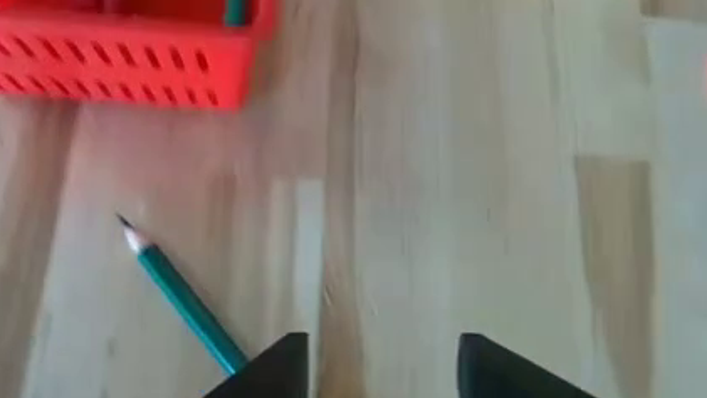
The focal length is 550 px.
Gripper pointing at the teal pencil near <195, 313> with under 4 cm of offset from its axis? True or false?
False.

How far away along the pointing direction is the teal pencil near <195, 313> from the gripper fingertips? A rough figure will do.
6 cm.

